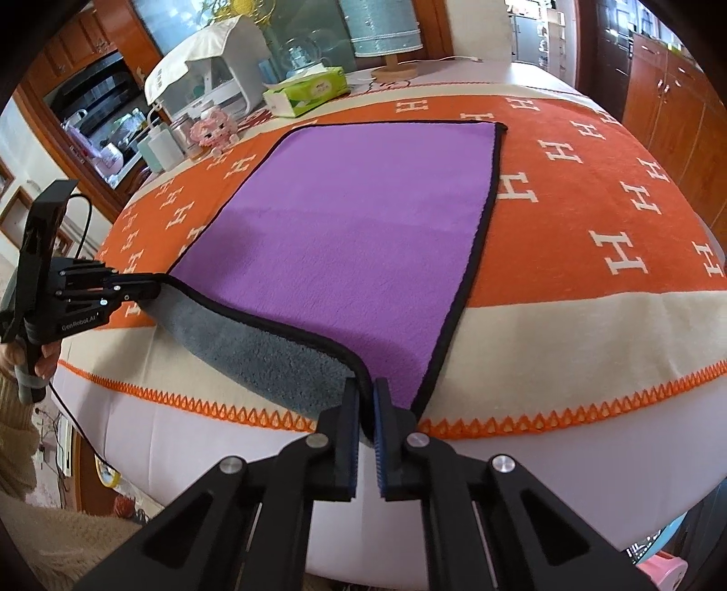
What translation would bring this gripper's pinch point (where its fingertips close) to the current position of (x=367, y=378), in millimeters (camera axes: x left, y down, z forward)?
(0, -7, -10)

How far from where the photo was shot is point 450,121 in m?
0.262

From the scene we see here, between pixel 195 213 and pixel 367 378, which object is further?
pixel 195 213

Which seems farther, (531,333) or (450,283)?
(450,283)

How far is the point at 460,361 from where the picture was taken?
153 mm

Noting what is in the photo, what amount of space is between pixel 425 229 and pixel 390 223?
2.8 centimetres

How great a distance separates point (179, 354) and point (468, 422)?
0.237 meters

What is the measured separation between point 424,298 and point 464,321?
0.096 ft

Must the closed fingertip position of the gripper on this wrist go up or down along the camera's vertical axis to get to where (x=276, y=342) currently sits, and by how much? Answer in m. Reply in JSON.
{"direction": "up", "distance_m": 0.019}

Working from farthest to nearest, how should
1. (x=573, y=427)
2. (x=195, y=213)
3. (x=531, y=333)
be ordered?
(x=195, y=213) > (x=531, y=333) > (x=573, y=427)

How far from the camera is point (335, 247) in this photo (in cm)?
21.2

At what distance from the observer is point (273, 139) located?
0.371 meters

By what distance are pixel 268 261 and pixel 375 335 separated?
4.66 inches

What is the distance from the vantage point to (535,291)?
15.8 cm

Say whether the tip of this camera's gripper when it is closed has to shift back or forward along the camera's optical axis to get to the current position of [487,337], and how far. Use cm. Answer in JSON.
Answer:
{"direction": "forward", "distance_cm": 2.5}

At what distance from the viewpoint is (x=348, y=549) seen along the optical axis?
0.117m

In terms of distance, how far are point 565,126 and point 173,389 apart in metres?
0.543

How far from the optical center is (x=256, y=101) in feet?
1.699

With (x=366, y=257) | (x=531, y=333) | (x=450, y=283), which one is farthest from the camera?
(x=366, y=257)

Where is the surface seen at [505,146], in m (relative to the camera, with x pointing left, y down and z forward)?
(-0.152, -0.180, 0.234)

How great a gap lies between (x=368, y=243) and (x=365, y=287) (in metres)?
0.039

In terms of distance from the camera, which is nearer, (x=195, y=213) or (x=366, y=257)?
(x=366, y=257)

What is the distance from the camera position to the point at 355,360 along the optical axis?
128 mm

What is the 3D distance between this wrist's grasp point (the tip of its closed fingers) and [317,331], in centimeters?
6.6

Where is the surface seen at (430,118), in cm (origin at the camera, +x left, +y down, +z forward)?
(-8.6, -25.1, 29.0)

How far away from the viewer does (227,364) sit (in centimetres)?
17.3

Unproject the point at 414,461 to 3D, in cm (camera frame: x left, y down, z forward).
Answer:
(-1.4, 4.1, 6.9)
